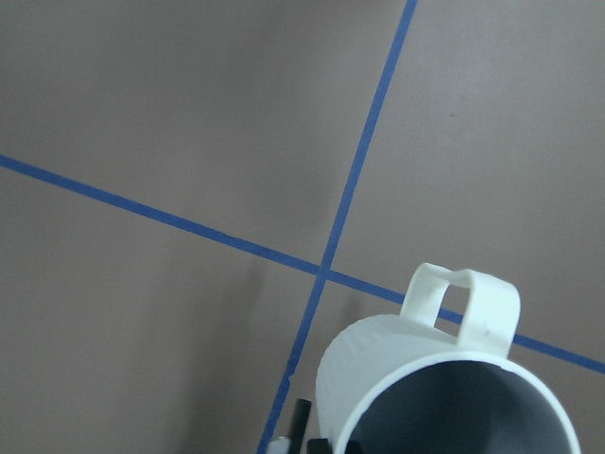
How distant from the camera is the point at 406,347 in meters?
0.173

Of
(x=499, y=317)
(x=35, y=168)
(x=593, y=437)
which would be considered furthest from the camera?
(x=593, y=437)

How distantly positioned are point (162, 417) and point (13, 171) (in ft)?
0.861

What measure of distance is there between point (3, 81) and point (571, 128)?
550 mm

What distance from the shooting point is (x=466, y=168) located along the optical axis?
434mm

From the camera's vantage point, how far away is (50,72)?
40.6cm

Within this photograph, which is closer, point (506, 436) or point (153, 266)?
point (506, 436)

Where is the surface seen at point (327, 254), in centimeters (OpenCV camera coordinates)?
(2.3, 2.4, 42.0)

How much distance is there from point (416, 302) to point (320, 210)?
189 millimetres

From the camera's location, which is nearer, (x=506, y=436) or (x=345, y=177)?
(x=506, y=436)

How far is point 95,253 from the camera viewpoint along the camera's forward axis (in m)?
0.403

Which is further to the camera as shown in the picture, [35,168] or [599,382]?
[599,382]

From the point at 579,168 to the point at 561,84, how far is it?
87 millimetres

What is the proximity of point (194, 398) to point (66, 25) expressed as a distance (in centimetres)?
36.7

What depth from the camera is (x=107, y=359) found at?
1.313 feet

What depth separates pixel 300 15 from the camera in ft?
1.397

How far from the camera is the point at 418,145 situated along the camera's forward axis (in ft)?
1.413

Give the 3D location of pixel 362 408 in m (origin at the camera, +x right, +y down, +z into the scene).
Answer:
(0.020, 0.061, 0.149)

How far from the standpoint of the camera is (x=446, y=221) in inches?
16.93

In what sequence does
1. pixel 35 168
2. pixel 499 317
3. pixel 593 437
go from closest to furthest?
pixel 499 317, pixel 35 168, pixel 593 437

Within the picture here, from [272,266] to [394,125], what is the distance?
0.181 m

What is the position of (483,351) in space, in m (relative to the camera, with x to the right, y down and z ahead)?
(0.069, 0.047, 0.169)

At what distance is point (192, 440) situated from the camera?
0.403 meters
